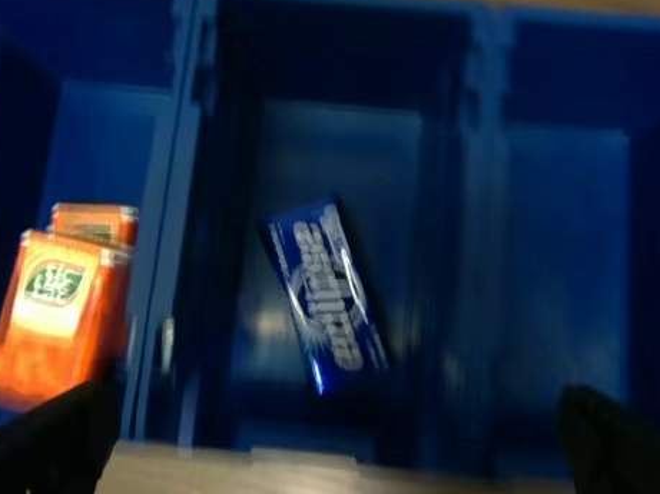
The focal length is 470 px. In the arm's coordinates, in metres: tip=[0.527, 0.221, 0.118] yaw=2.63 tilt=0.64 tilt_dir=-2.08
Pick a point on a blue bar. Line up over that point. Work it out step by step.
Blue bar: at (327, 294)
Going straight down, the gripper lands at: (344, 348)
Gap right in the image ≈ -0.008 m
Gap up in the image ≈ 0.022 m
Image right, in the arm's axes = (cos(yaw), sin(yaw)) = (cos(2.63), sin(2.63)) = (-0.872, 0.490)
Image up, in the arm's axes = (-sin(yaw), cos(yaw)) = (-0.490, -0.872)
Move = gap right × image right + gap up × image up = -0.008 × (-0.872, 0.490) + 0.022 × (-0.490, -0.872) = (-0.004, -0.023) m
Goal = tip + move = (0.527, 0.221) + (-0.004, -0.023) = (0.523, 0.198) m
Distance to move = √((-0.004)² + (-0.023)²) = 0.023 m
Lined up before the move (within 0.02 m)? 0.023 ≥ 0.02, so no
